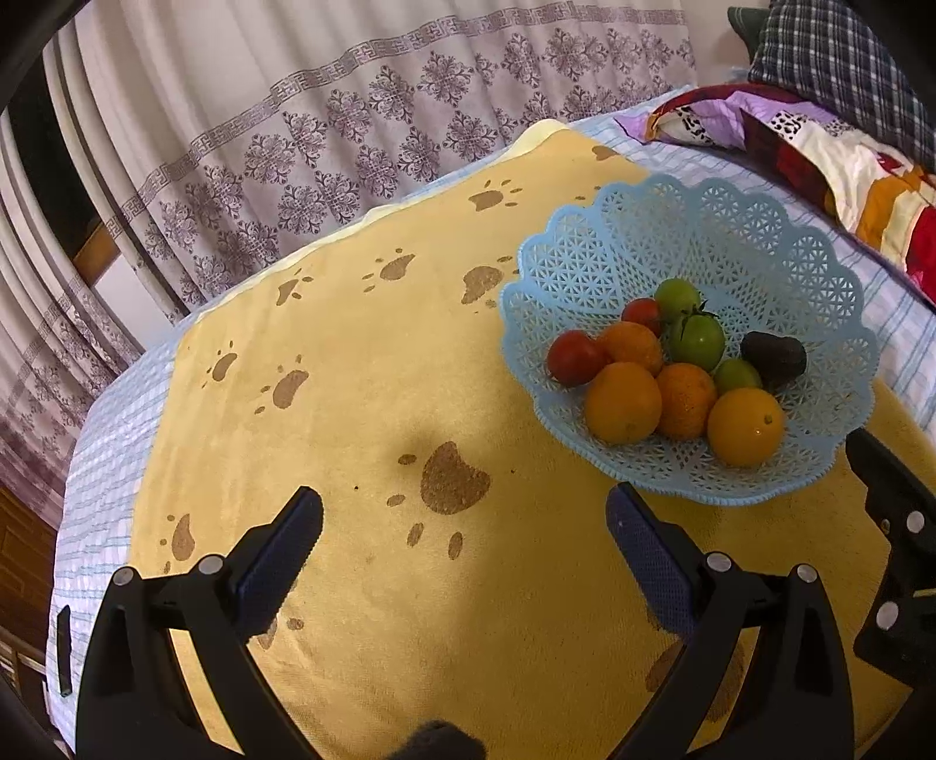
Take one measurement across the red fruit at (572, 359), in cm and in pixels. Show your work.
Real size ~ 2.7 cm
Edge pixels: (554, 378), (593, 339)
Size in pixels = sqrt((593 - 554)**2 + (378 - 339)**2) = 55 px
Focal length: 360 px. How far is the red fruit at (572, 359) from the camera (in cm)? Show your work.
Depth = focal length * real size / size in pixels = 360 * 2.7 / 55 = 17.7 cm
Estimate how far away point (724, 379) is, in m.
0.142
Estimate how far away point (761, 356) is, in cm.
13.4
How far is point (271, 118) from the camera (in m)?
0.536
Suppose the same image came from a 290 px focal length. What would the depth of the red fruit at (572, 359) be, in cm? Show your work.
Depth = focal length * real size / size in pixels = 290 * 2.7 / 55 = 14.2 cm
